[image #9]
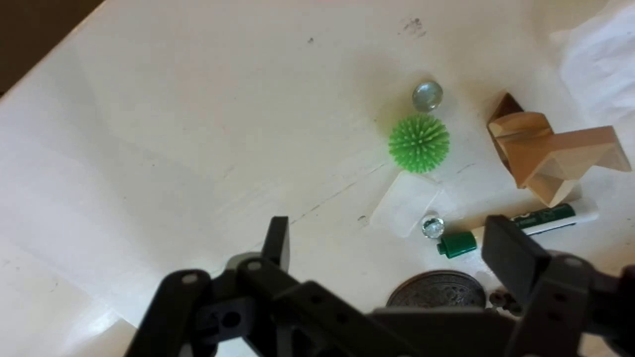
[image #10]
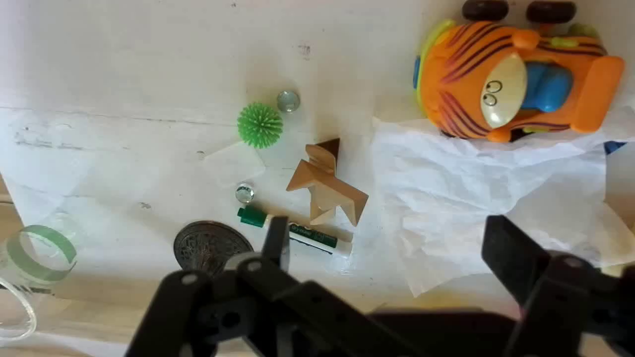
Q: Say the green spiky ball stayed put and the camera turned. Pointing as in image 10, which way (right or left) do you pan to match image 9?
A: Left.
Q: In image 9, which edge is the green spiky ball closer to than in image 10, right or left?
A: Right.
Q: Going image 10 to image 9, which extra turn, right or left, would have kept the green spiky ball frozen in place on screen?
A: Right.
